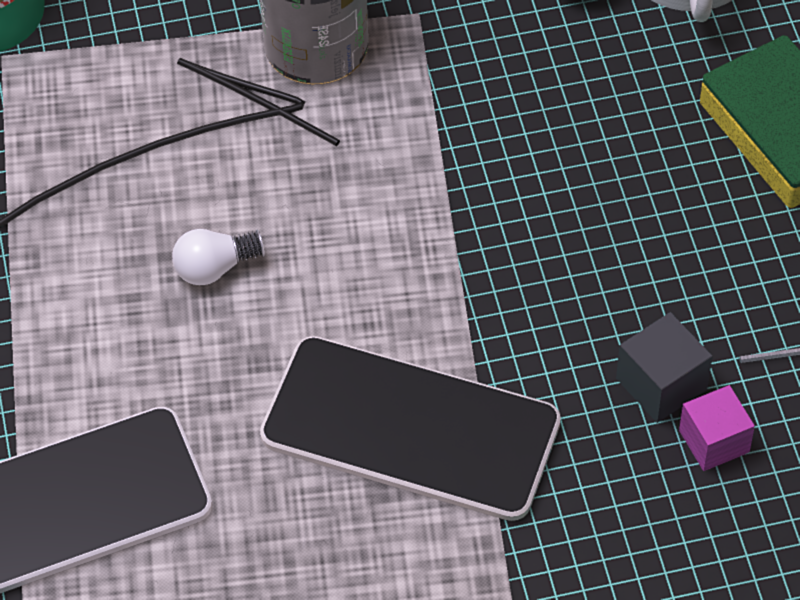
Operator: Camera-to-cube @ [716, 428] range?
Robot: 1.40 metres.
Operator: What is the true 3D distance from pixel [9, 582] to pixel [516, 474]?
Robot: 0.29 metres.
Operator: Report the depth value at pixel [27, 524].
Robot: 1.40 metres.
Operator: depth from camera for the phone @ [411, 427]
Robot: 1.43 metres.
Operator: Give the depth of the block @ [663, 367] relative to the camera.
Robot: 1.42 metres.
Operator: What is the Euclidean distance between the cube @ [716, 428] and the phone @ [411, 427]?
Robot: 0.17 metres.
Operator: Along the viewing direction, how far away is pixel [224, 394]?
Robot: 1.45 metres.
